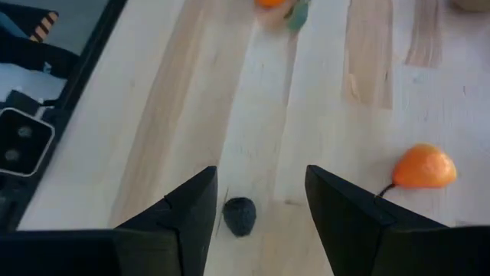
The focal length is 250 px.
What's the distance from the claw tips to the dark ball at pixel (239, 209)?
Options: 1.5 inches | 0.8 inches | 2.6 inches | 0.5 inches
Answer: 2.6 inches
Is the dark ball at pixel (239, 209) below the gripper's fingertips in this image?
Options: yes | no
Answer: yes
